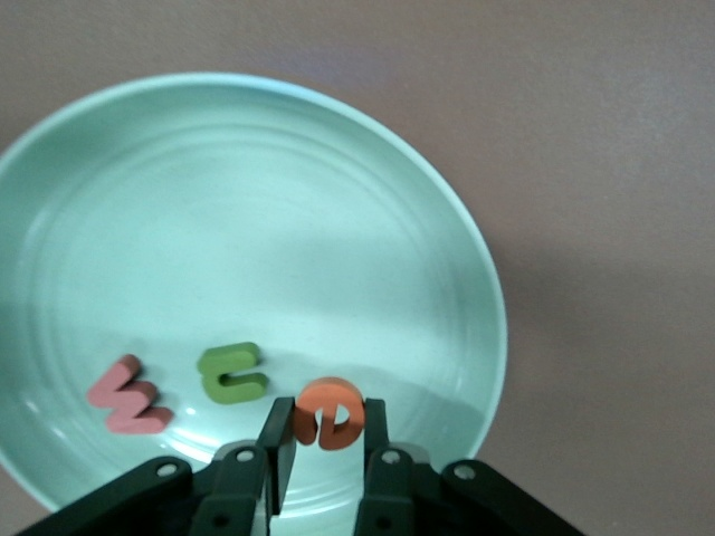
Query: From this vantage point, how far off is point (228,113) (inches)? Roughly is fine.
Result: about 6 inches
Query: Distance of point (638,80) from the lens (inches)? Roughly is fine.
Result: about 6 inches
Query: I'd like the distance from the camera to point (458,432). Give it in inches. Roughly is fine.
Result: about 7 inches
